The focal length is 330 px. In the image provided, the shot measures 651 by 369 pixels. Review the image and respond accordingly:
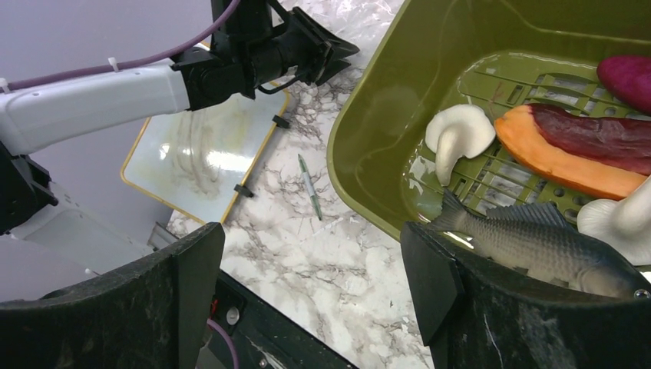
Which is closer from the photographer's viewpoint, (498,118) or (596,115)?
(596,115)

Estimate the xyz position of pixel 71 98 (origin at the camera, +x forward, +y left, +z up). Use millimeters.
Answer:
(328, 256, 89)

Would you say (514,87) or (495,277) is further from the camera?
(514,87)

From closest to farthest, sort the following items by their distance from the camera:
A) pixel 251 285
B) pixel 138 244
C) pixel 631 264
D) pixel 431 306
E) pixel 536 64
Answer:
pixel 431 306, pixel 631 264, pixel 536 64, pixel 138 244, pixel 251 285

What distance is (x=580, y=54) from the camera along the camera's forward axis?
0.348 metres

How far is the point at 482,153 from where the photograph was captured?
1.267 feet

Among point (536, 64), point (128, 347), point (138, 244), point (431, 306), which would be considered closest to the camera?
point (128, 347)

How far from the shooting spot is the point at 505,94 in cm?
39.2

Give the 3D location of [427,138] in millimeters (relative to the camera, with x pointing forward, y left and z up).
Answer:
(418, -126, 60)

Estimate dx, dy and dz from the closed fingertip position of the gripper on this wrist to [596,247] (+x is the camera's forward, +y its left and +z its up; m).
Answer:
(0.130, -0.235, -0.033)

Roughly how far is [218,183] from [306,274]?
0.823ft

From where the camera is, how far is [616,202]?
28.4 cm

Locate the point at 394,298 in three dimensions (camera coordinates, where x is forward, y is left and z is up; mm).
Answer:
(425, -85, -143)

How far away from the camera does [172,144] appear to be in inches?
24.22

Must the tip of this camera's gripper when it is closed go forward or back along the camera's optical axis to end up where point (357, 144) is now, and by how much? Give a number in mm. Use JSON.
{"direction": "forward", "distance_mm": 213}

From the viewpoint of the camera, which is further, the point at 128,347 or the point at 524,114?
the point at 524,114

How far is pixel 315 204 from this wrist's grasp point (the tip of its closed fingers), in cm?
39.3

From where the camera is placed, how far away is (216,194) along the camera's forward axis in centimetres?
63.0

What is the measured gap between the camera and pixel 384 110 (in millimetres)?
375

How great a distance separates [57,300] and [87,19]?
30.28 inches

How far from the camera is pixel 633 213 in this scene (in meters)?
0.263

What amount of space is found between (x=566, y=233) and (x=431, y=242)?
0.847 feet

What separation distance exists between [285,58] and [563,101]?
0.339 m

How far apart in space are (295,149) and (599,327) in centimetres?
57.8

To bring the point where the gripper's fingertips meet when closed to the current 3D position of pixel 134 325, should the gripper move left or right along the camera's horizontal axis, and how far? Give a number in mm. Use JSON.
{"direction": "left", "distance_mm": 39}

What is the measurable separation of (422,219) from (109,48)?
27.10 inches

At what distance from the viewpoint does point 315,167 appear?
22.37 inches
